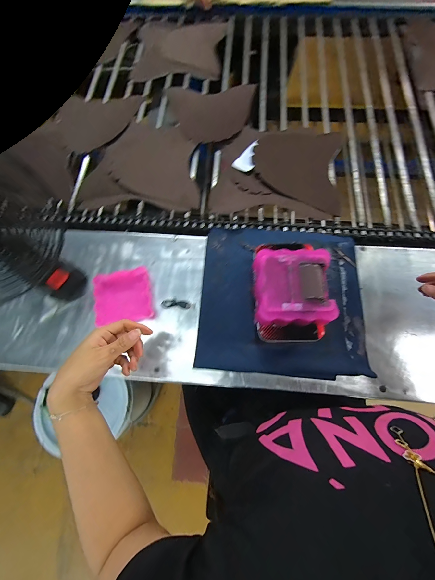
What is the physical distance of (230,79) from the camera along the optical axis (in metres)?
0.690

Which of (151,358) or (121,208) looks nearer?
(151,358)

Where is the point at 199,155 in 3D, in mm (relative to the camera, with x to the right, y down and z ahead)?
(-46, -337, 585)

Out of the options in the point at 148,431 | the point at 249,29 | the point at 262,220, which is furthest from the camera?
the point at 148,431

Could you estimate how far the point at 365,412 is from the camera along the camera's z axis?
257mm

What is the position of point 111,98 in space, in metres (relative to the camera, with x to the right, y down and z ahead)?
(-0.315, -0.570, 0.697)

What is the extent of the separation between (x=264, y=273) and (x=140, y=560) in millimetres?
299

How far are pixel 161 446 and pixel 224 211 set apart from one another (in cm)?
106.7

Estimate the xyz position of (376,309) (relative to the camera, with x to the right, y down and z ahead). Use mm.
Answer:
(312, 39, 458)

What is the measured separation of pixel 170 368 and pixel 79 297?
230 millimetres

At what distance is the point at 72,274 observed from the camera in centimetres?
45.7

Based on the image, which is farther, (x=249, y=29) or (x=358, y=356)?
(x=249, y=29)

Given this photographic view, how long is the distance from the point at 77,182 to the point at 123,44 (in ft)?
1.705

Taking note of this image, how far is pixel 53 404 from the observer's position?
0.283 metres

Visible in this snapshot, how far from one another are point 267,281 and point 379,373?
28.8 centimetres

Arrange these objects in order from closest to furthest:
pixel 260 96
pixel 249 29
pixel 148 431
pixel 260 96, pixel 249 29, pixel 148 431

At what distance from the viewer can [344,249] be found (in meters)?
0.484

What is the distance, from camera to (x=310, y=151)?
569 mm

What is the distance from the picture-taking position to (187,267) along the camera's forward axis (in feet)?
1.615

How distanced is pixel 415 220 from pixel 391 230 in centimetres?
5.9

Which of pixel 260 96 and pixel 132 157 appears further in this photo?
pixel 260 96

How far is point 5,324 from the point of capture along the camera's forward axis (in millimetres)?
453

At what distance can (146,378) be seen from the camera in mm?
419
